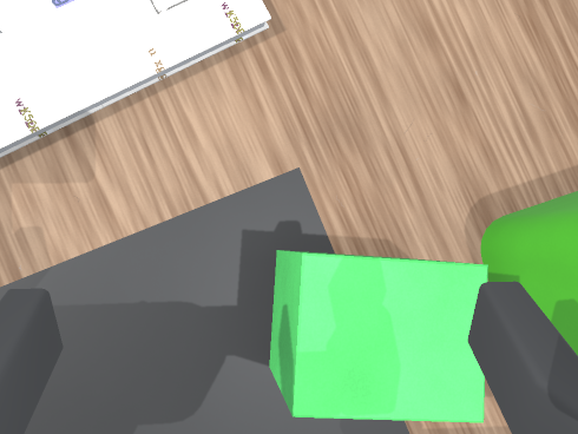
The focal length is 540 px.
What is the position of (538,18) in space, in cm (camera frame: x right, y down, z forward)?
(12.9, -10.3, 27.8)

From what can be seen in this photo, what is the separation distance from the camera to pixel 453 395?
185 millimetres

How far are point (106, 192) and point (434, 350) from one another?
155 mm

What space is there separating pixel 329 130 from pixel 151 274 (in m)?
0.11

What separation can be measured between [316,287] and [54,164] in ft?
0.46

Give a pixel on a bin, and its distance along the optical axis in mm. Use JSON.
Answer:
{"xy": [565, 283], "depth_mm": 208}

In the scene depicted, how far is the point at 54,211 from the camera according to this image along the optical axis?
0.24m

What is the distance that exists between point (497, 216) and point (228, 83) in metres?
0.15

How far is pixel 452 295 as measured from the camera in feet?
0.61

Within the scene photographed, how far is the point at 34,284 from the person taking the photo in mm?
236

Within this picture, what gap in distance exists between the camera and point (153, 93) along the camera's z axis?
0.25 metres

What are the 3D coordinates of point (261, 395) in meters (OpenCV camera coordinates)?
(-0.013, 0.082, 0.248)

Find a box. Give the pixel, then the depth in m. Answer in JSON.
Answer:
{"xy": [376, 337], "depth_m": 0.182}

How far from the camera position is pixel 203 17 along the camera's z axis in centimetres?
24.1

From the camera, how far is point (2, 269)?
0.23 meters

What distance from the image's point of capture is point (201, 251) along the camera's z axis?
9.74 inches

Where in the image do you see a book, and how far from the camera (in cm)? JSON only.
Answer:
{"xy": [52, 26], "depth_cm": 23.1}
